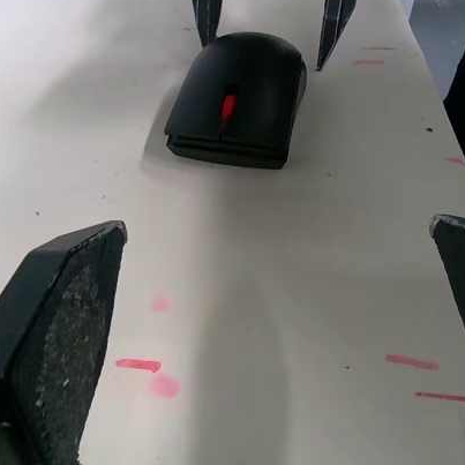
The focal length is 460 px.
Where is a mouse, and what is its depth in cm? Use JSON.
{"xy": [232, 115], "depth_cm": 20.2}
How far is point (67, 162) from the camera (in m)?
0.221
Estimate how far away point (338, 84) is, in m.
0.267
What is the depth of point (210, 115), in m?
0.204
